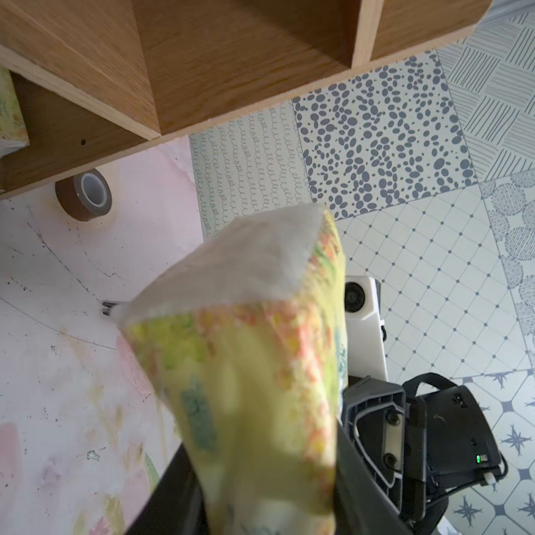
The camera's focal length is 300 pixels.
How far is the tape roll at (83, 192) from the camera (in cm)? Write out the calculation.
True size ≈ 5.6 cm
Opposite edges: (61, 205), (108, 188)
Apparent size = √((108 - 61)² + (205 - 188)²) = 50 px
Depth = focal length × true size / apparent size = 300 × 5.6 / 50 = 33.6 cm
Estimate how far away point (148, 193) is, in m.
0.516
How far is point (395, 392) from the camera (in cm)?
18.5
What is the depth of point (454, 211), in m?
0.633
